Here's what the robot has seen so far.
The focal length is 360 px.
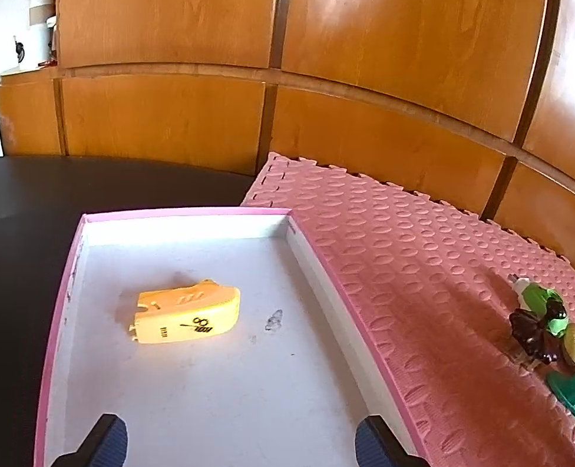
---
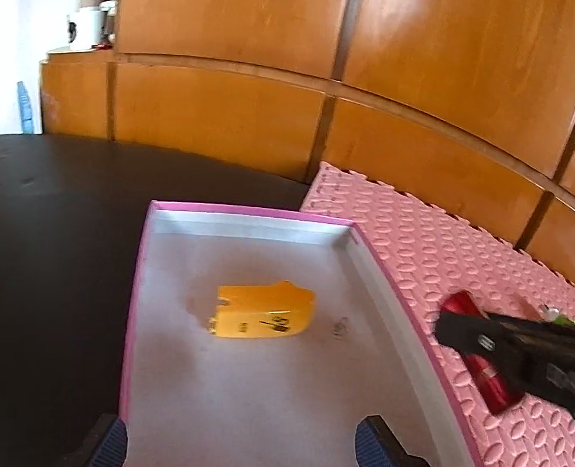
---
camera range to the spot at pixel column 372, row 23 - 18 in
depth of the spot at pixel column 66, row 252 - 12 in
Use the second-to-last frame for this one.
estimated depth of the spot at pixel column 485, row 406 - 9 in
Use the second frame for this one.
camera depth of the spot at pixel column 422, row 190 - 22 in
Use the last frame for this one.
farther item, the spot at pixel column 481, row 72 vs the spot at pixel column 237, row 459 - The spot at pixel column 481, row 72
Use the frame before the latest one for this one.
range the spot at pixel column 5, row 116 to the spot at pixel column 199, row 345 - 30 in
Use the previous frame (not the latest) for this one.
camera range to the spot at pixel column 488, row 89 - 18 in
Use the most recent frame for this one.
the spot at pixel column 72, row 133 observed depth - 26 in
